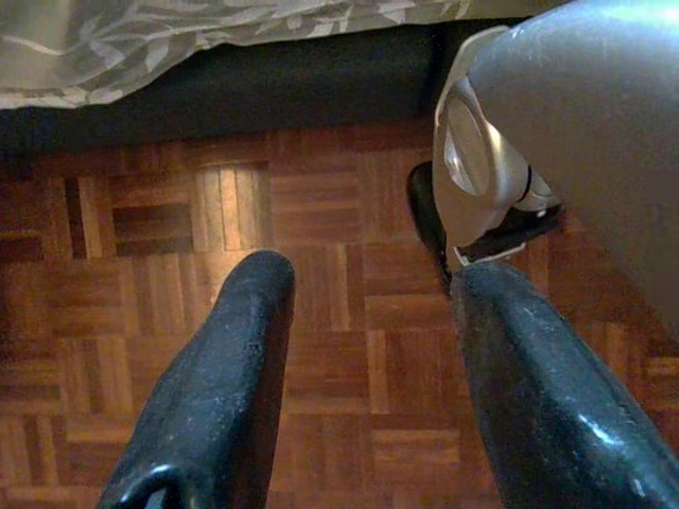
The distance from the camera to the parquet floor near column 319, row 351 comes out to 67 cm.
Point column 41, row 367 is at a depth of 73 cm.
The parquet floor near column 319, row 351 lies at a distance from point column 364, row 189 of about 26 cm.
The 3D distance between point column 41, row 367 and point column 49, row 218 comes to 26 cm.
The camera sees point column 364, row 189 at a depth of 64 cm.
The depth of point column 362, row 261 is 65 cm.
